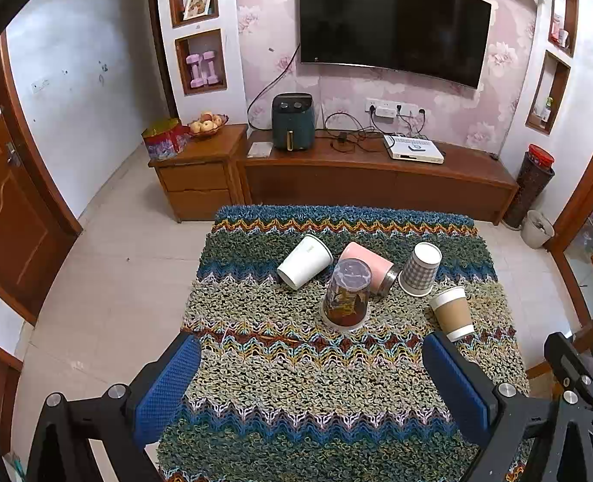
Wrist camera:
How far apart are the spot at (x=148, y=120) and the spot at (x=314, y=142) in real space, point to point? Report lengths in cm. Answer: ~210 cm
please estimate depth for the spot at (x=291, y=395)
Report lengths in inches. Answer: Approximately 14 in.
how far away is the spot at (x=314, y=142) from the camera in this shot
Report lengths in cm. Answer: Looks like 146 cm.
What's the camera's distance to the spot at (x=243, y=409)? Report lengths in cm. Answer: It's about 34 cm away.
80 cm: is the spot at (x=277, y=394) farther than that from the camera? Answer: No.
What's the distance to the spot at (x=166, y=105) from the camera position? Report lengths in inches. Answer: Looks like 103 in.
